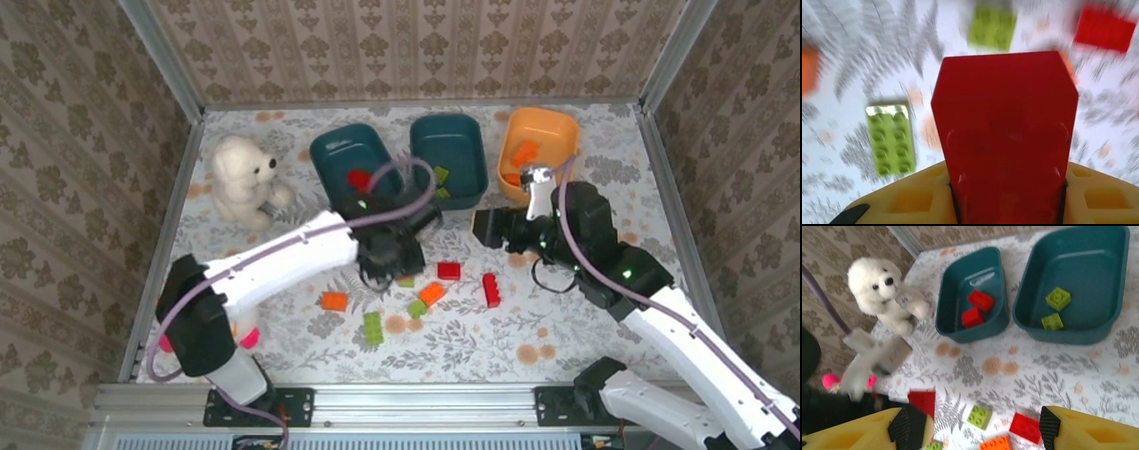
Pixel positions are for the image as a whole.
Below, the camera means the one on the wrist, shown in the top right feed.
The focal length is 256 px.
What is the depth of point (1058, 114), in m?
0.057
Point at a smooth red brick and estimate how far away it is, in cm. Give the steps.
Pixel: (1005, 120)
Edge pixels: (941, 144), (1070, 144)
Span in pixels = 1070 − 941 = 129 px
Real span ≈ 3.0 cm
Distance from the camera = focal length × real span / span in pixels = 256 × 3.0 / 129 = 6.0 cm
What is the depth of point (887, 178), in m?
0.228
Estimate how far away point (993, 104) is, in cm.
5.5
